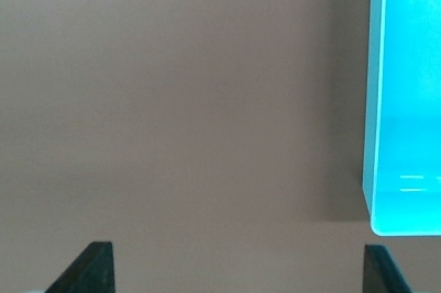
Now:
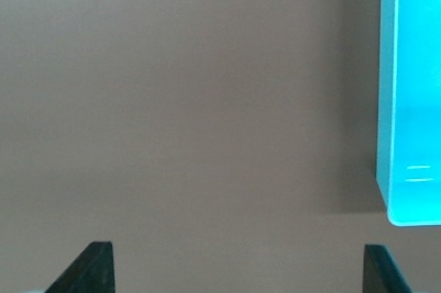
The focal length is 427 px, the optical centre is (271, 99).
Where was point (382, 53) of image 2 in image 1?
[370, 62]
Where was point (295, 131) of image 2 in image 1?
[282, 137]
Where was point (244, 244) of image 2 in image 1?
[229, 249]
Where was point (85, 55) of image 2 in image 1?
[75, 56]
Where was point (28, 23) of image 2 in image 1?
[19, 23]
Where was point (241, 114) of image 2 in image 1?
[229, 120]
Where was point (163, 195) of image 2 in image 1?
[149, 198]
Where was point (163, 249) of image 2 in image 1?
[148, 252]
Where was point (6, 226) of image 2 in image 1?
out of view
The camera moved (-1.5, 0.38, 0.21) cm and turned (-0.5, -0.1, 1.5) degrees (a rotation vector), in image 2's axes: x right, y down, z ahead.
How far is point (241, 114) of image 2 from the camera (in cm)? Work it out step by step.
Match in image 1: (229, 120)
Lens distortion: small
With the camera's turn undone = (229, 120) rotated by (0.5, 0.1, -1.5) degrees = (230, 117)
Parallax in x = 230 − 241 = -11 px
Pixels from centre = 230 − 271 = -41 px
Depth = (focal length × move right − pixels from centre × move ahead) ÷ parallax = (427 × (-1.5) − (-41) × 0.21) ÷ (-11) = (-640.5 − (-8.61)) ÷ (-11) = -631.89 ÷ (-11) = 57.4 cm
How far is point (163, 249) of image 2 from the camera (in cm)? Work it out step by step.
Match in image 1: (148, 252)
Lens distortion: small
With the camera's turn undone = (148, 252) rotated by (0.5, 0.1, -1.5) degrees = (153, 251)
Parallax in x = 153 − 163 = -10 px
Pixels from centre = 153 − 271 = -118 px
Depth = (focal length × move right − pixels from centre × move ahead) ÷ parallax = (427 × (-1.5) − (-118) × 0.21) ÷ (-10) = (-640.5 − (-24.78)) ÷ (-10) = -615.72 ÷ (-10) = 61.6 cm
